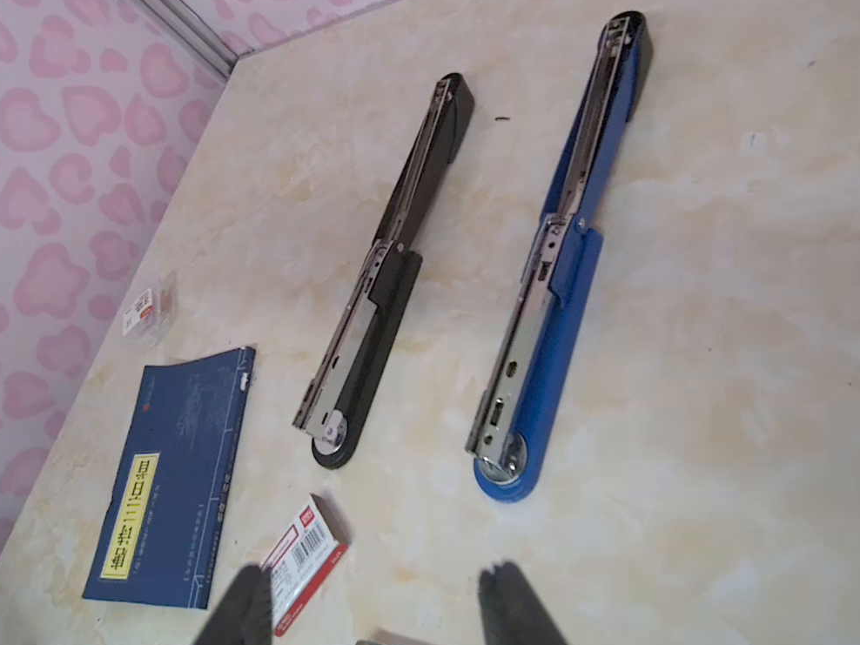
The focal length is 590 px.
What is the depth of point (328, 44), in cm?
67.2
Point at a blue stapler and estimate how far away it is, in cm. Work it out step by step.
Pixel: (531, 364)
Edge pixels: (492, 496), (626, 12)
Span in pixels = √((626 - 492)² + (496 - 12)²) = 502 px
Actual span ≈ 28.9 cm
Depth = focal length · actual span / span in pixels = 590 · 28.9 / 502 = 34.0 cm
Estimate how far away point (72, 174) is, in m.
0.753
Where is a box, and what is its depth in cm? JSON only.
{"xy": [311, 546], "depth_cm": 36.2}
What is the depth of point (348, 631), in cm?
33.5
